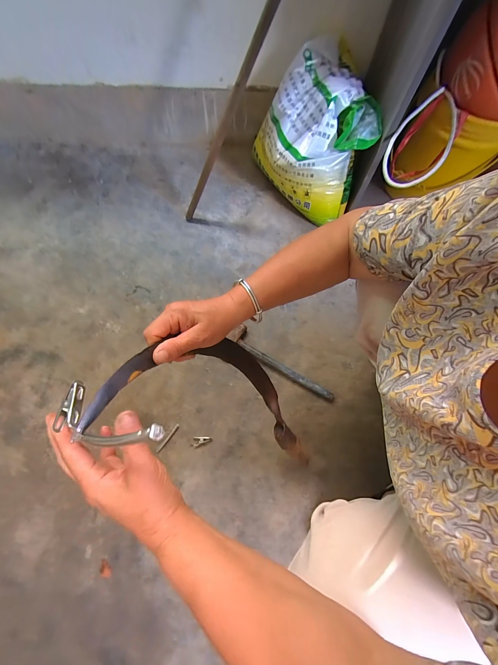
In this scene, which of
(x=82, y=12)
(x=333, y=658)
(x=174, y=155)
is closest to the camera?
(x=333, y=658)

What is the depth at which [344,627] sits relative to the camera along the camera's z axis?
217mm

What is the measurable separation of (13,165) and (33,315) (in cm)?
57.5

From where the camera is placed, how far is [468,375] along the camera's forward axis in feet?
0.618

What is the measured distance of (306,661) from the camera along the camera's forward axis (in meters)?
0.189

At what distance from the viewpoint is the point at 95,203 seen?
873 mm

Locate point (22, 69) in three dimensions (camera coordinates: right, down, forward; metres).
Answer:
(-0.750, -0.869, 0.872)

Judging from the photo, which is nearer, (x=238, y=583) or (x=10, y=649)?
(x=238, y=583)

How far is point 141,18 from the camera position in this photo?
2.078 feet

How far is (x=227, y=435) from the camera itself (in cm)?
65.1

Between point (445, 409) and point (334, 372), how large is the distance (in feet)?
1.635

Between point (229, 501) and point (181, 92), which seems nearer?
point (229, 501)

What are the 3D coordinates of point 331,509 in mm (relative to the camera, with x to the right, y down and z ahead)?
(108, 229, 343)

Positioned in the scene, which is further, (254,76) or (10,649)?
(254,76)

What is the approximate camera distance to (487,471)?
19.3cm

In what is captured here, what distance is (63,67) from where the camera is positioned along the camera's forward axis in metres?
0.852

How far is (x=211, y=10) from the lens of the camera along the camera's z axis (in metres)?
0.565

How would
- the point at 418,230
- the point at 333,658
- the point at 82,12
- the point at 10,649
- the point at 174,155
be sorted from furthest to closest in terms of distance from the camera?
1. the point at 174,155
2. the point at 82,12
3. the point at 10,649
4. the point at 418,230
5. the point at 333,658

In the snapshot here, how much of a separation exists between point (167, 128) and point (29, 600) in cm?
130.6

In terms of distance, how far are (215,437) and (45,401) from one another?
449mm

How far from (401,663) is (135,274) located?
2.801 feet

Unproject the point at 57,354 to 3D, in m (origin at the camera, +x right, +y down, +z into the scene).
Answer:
(-0.517, 0.058, 0.711)

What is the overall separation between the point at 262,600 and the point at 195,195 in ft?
2.792
